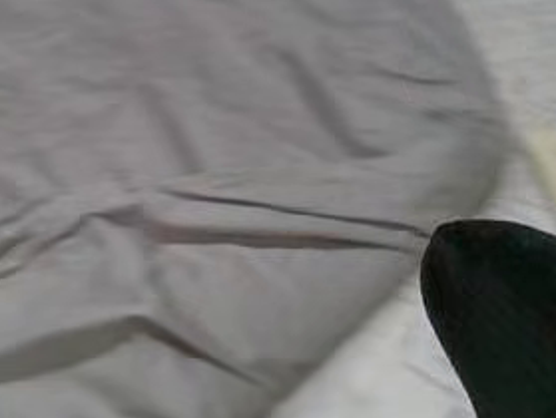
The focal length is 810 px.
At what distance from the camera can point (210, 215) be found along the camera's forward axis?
0.51 meters

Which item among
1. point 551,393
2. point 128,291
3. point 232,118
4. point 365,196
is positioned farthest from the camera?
point 232,118

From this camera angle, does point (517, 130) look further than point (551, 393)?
Yes

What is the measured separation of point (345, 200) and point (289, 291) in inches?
3.64

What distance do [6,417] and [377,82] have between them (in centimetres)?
42.3

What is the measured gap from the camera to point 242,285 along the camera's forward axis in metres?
0.47

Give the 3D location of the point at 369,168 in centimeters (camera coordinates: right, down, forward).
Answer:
(6.0, -2.8, 56.6)

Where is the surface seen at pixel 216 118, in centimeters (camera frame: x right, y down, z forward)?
(-5.2, -7.4, 66.2)

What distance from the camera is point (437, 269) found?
0.355ft

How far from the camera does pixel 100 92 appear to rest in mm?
702

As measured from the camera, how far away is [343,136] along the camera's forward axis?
62.4 centimetres

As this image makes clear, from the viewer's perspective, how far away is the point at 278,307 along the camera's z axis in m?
0.46

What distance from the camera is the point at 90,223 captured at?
479 millimetres

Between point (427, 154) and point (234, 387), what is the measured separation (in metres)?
0.24

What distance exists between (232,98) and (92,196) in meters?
0.22

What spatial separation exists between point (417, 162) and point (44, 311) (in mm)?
277

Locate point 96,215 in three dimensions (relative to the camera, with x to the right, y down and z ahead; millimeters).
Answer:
(-112, 5, 485)

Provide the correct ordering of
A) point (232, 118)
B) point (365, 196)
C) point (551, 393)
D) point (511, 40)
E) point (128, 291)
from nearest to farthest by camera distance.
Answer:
point (551, 393)
point (128, 291)
point (365, 196)
point (232, 118)
point (511, 40)

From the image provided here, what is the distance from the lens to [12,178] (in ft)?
1.97

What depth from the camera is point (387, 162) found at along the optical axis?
57.1 centimetres

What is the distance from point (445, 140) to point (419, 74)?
115 mm

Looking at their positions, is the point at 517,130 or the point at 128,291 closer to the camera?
the point at 128,291

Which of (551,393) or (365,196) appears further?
(365,196)
